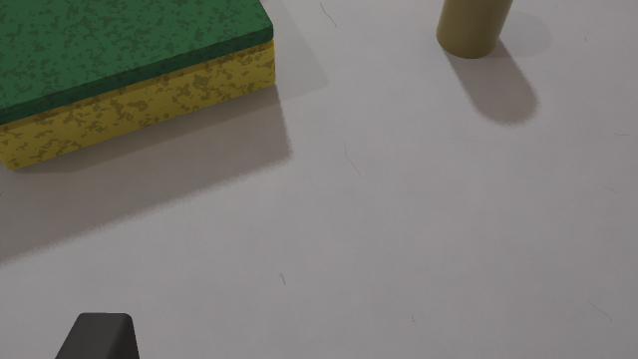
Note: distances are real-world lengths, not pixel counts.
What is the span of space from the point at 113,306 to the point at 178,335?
0.80 inches

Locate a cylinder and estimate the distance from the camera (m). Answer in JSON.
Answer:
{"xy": [472, 26], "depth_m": 0.209}

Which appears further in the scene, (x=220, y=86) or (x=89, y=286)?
(x=220, y=86)

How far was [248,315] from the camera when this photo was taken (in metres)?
0.172

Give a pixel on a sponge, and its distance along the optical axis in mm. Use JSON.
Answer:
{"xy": [121, 67], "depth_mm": 180}

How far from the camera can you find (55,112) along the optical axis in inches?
7.07

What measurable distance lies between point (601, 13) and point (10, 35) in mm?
205

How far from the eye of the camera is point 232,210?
0.188m

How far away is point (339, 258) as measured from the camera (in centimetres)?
18.1

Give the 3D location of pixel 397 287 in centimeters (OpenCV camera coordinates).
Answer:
(2.2, 3.0, 17.7)

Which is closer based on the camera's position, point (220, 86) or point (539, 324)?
point (539, 324)

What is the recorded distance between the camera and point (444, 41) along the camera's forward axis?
0.222 meters

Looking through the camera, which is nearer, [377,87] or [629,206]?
[629,206]

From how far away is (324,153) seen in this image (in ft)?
0.656

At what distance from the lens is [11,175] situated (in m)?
0.192

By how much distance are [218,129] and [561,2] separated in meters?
0.139

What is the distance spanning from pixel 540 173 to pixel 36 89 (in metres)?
0.152

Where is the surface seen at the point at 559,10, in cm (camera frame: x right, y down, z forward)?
(9.1, -6.4, 23.6)

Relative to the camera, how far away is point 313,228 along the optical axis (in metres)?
0.186
